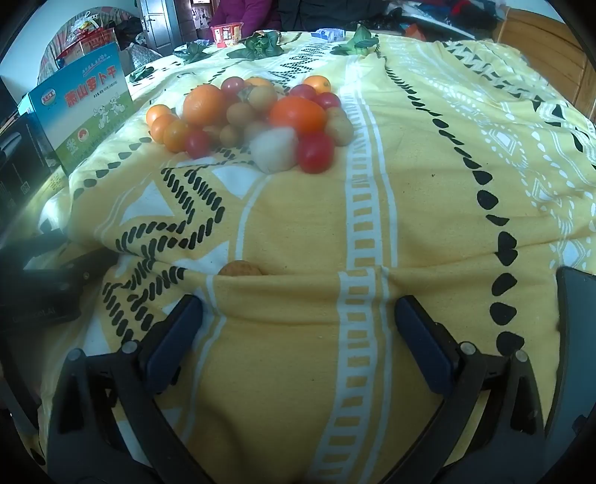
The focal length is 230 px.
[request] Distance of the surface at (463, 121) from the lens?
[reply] 174 millimeters
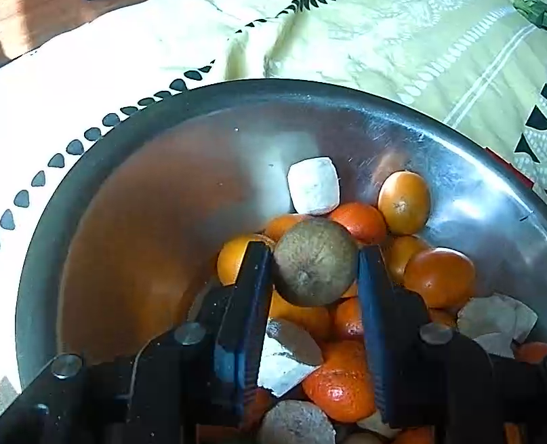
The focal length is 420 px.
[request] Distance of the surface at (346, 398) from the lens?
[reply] 166 millimeters
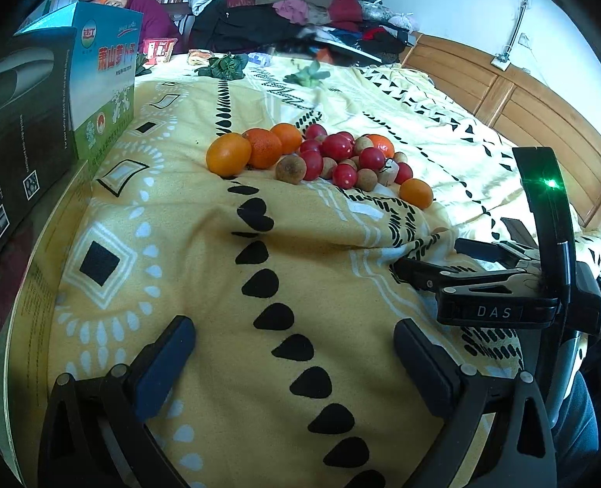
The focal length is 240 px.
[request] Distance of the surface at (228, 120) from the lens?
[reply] 245 millimeters
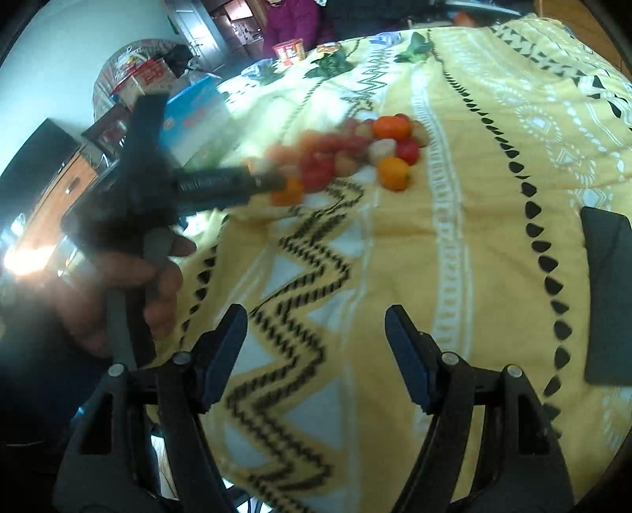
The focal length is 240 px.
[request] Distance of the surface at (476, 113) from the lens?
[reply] 235 millimeters
